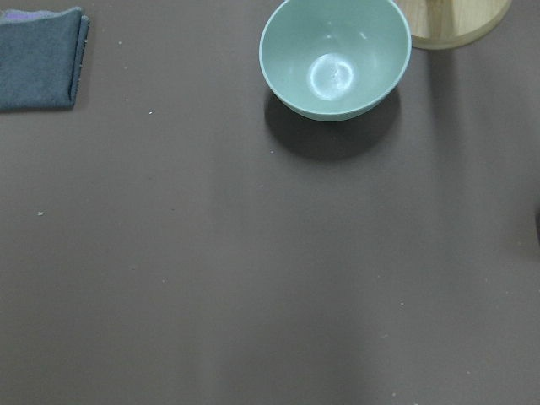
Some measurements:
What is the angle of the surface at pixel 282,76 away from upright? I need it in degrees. 34
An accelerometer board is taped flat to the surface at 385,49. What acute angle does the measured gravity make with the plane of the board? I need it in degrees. 32
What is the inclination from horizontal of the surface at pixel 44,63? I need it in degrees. 1
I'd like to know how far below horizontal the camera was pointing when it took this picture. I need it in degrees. 74
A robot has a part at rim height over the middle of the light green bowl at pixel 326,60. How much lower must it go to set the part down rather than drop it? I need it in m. 0.049
